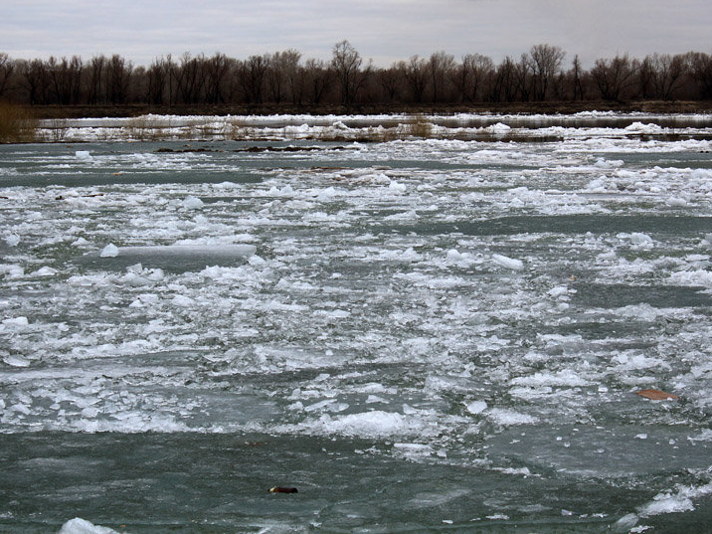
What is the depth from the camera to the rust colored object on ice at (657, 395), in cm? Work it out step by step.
Edges: (635, 392), (677, 398)
Physical size parallel to the image plane: about 18.7 cm
Apparent size = sqrt((677 - 635)^2 + (398 - 392)^2) = 42 px
Focal length: about 890 px
Distance = focal length * physical size / apparent size = 890 * 18.7 / 42 = 396.3 cm
